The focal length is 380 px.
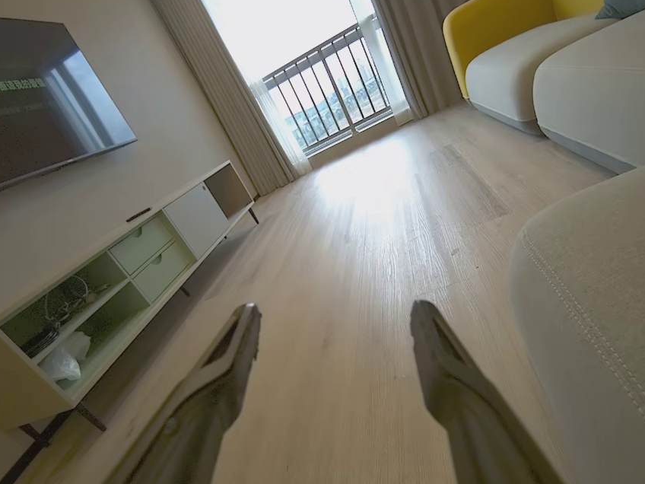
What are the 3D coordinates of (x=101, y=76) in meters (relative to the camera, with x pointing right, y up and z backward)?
(-1.314, 0.986, -2.273)

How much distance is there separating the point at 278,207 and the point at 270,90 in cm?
121.5

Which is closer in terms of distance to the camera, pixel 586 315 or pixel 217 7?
pixel 586 315

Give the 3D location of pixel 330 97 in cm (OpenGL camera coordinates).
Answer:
(7.5, 130.0, -342.0)

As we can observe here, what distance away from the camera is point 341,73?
3325 mm

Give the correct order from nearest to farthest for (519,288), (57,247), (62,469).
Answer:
(519,288), (62,469), (57,247)

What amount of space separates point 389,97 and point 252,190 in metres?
1.494

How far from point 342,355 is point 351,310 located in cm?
18.8

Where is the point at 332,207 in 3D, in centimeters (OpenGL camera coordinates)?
(6.3, 20.2, -223.4)

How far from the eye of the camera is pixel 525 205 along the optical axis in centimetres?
119.4

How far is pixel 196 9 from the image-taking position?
10.024ft

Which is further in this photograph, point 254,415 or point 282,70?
point 282,70

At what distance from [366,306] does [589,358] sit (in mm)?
859

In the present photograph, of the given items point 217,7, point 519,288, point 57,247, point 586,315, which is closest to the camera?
point 586,315

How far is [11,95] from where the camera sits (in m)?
1.609

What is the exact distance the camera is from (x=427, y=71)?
3.104 meters

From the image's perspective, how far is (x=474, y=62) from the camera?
218.4 cm

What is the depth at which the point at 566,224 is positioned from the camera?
419 mm

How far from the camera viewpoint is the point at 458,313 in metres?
0.917

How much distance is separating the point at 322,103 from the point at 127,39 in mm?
1583

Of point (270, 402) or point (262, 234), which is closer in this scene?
point (270, 402)

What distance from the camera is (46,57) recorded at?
6.075 feet

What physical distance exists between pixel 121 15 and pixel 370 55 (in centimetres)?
189.6
